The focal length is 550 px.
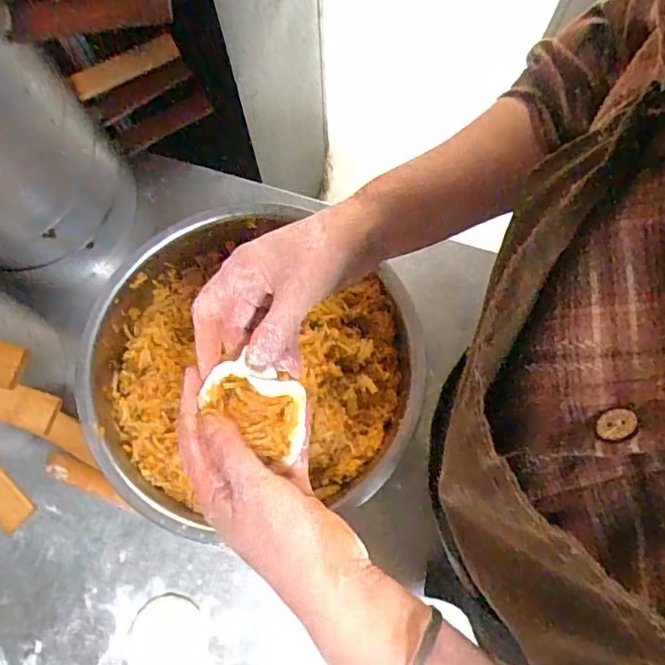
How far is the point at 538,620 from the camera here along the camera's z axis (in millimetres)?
180

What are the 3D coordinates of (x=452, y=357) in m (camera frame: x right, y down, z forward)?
(0.129, 0.027, 0.596)

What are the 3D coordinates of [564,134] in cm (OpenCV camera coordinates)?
(13.6, -11.6, 32.6)

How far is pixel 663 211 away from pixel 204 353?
0.24 meters

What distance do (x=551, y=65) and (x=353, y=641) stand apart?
32.9 cm

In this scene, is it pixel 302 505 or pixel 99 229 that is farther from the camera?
pixel 99 229

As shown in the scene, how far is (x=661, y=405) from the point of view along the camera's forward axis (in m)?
0.16

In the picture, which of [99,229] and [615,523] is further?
[99,229]

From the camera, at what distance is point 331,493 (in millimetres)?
469

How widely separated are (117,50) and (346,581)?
46.1 cm

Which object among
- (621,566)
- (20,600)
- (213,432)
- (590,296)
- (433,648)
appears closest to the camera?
(621,566)

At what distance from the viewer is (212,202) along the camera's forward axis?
621 mm

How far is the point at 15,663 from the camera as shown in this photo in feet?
1.67

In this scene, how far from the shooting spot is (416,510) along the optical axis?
0.56 metres

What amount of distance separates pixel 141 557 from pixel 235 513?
1.013 feet

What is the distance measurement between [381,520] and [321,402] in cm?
17.2

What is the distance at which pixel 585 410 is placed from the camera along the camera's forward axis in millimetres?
179

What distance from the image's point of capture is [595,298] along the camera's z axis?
184 mm

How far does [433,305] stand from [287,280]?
12.34 inches

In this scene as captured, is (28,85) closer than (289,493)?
No

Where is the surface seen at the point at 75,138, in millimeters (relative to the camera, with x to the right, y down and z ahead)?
(-227, -171, 489)

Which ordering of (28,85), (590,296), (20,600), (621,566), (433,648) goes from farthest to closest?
(20,600) > (28,85) > (433,648) > (590,296) > (621,566)

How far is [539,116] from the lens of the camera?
1.079 feet
